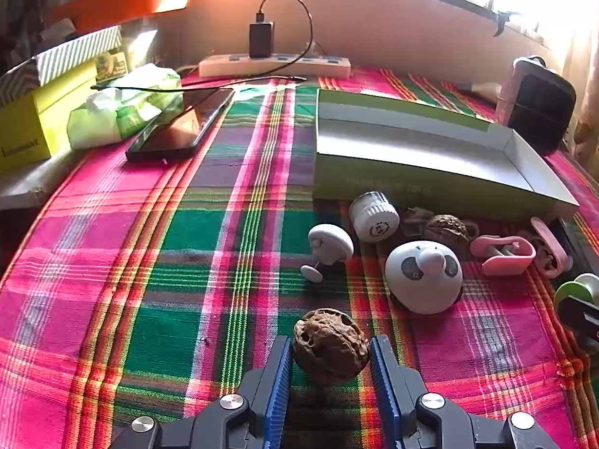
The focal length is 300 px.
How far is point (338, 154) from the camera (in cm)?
17.4
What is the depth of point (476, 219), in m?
0.21
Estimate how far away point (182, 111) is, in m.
0.27
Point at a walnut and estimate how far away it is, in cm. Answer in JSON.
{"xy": [330, 345], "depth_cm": 10.7}
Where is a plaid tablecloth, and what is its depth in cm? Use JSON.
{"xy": [145, 278], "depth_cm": 14.7}
